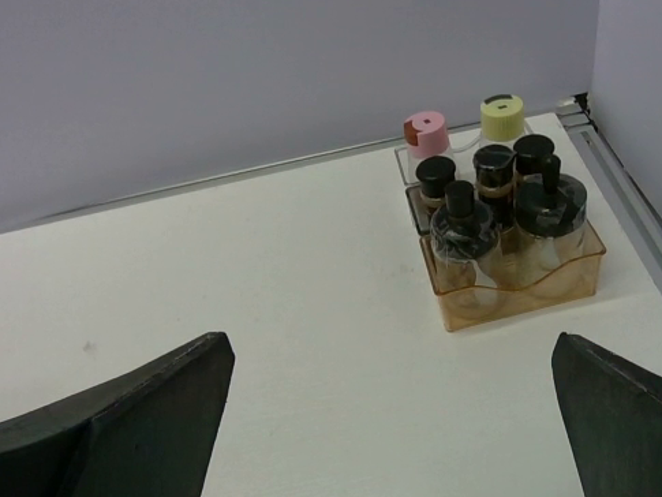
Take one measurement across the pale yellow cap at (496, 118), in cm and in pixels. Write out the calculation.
Actual span ~ 4.6 cm
Edges: (481, 118), (524, 118)
Span in pixels = 524 - 481 = 43 px
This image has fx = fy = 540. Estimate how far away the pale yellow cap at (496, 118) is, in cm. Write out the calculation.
Distance from the camera = focal length * actual span / span in pixels = 540 * 4.6 / 43 = 57.8 cm
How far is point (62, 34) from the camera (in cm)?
65.0
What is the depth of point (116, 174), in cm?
80.2
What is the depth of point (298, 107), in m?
0.755
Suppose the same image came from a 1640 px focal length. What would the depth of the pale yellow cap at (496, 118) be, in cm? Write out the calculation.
Distance from the camera = focal length * actual span / span in pixels = 1640 * 4.6 / 43 = 175.4 cm
